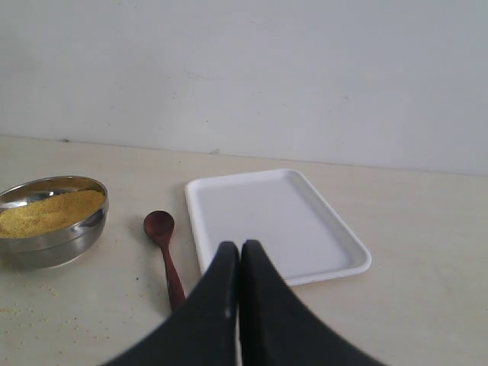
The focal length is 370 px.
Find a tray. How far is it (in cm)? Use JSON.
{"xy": [273, 207], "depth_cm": 56.0}
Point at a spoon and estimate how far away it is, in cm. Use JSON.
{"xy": [158, 223], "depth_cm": 50.5}
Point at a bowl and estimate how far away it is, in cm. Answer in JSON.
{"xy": [53, 248], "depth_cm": 40.5}
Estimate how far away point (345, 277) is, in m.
0.428
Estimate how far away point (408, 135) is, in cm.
64.2
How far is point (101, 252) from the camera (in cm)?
46.8
